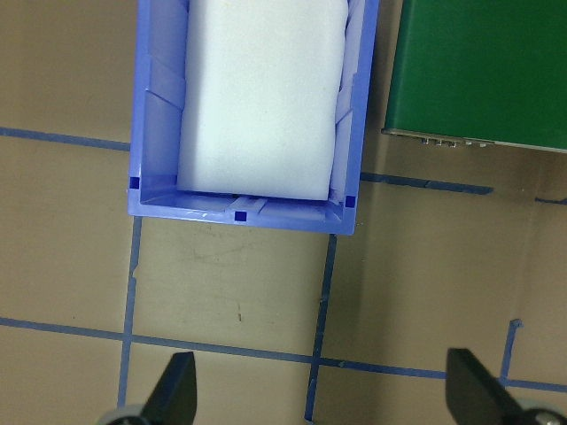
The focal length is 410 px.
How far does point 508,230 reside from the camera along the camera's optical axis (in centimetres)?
49.7

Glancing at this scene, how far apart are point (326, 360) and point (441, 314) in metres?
0.155

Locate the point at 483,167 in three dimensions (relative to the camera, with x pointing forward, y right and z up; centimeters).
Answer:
(48.9, 23.4, 5.4)

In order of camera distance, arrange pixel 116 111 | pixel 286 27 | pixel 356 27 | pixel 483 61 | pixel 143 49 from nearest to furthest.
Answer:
pixel 143 49 < pixel 356 27 < pixel 483 61 < pixel 286 27 < pixel 116 111

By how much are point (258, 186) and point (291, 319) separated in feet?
0.579

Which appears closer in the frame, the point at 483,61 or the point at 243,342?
the point at 483,61

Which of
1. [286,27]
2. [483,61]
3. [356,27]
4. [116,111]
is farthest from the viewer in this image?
[116,111]

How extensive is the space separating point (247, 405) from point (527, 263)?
393mm

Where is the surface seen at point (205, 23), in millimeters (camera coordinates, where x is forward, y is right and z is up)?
(440, -87, 204)

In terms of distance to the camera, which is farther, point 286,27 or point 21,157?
point 21,157

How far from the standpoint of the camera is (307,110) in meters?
0.450

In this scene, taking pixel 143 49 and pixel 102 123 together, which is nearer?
pixel 143 49

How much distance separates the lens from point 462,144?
48.6 centimetres

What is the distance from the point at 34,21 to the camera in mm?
479

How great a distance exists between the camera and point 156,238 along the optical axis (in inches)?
19.89

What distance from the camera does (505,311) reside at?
0.508 metres

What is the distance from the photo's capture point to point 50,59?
1.586 ft

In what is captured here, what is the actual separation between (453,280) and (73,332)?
0.483m

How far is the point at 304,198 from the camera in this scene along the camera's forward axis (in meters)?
0.461

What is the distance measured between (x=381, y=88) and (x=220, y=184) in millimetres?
218

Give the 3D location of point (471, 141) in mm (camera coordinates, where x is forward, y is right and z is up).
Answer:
(420, 189, 74)

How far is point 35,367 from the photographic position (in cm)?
52.8

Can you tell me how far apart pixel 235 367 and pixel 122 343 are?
0.147 metres
